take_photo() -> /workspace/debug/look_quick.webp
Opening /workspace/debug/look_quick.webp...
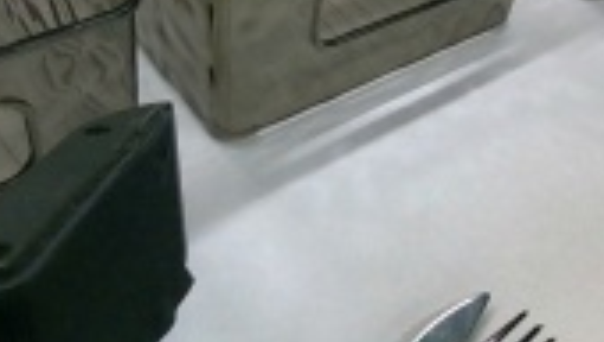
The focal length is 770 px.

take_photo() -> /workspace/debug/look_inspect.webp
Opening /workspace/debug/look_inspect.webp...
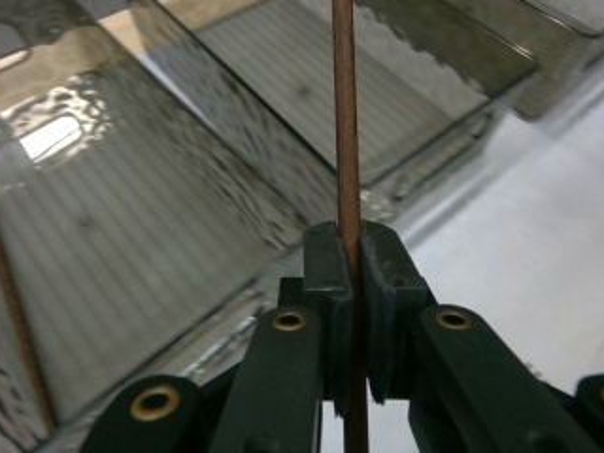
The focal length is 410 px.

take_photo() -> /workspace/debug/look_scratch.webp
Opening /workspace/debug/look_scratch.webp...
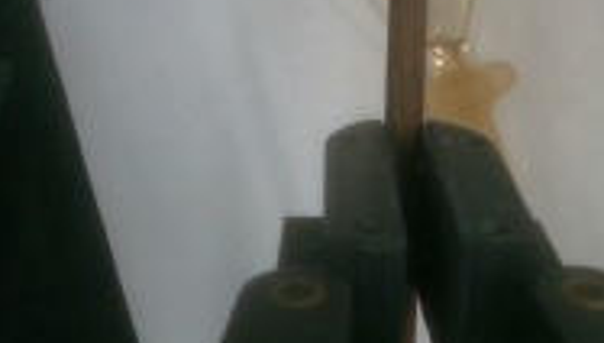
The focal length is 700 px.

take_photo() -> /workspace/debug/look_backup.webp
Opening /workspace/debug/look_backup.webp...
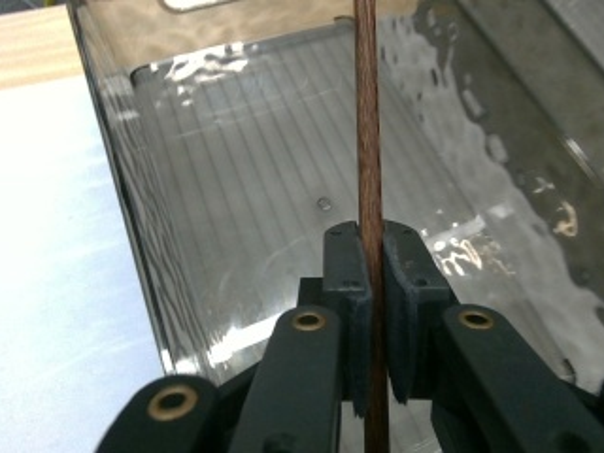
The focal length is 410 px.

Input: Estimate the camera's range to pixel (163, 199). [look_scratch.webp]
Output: 17.3 cm.
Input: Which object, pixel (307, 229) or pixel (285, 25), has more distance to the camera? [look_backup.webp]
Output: Pixel (285, 25).
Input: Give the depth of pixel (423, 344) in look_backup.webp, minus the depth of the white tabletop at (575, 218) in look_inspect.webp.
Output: -20.0 cm.
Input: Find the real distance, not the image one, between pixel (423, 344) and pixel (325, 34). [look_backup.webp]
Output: 24.1 cm.
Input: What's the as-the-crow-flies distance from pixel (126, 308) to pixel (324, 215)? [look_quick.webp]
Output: 17.6 cm.
